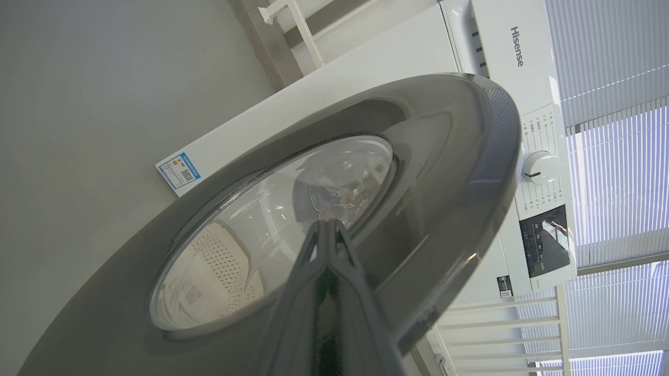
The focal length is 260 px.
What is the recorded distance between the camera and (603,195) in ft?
3.924

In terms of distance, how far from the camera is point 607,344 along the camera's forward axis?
156.6 cm

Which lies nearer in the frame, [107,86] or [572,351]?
[107,86]

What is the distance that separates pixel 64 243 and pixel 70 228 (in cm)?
2.8

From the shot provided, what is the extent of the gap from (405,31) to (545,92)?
8.49 inches

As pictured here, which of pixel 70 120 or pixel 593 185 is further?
pixel 593 185

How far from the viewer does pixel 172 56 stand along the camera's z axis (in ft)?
2.406

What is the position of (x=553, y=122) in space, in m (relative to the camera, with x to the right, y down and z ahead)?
(0.321, -0.085, 0.359)

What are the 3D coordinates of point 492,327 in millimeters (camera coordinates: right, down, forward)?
(1079, 992, 1679)

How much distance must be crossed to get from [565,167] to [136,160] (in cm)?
83.5

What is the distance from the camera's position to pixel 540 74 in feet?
1.113

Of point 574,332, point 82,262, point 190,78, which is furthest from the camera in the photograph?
point 574,332

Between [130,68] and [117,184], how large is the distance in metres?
0.308

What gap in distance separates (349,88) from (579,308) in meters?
2.107

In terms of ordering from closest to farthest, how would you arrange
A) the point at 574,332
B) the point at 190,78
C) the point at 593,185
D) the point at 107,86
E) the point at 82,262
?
the point at 82,262, the point at 107,86, the point at 190,78, the point at 593,185, the point at 574,332

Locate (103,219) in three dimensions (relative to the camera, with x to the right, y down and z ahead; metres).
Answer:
(-0.455, 0.077, 0.492)

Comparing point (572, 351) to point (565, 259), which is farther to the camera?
point (572, 351)

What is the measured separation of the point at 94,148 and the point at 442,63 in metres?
0.671

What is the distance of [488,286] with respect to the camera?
51.4cm

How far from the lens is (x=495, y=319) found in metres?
1.658

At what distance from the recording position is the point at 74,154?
0.477 m

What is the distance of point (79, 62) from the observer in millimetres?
521

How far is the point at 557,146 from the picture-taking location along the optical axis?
0.368 m
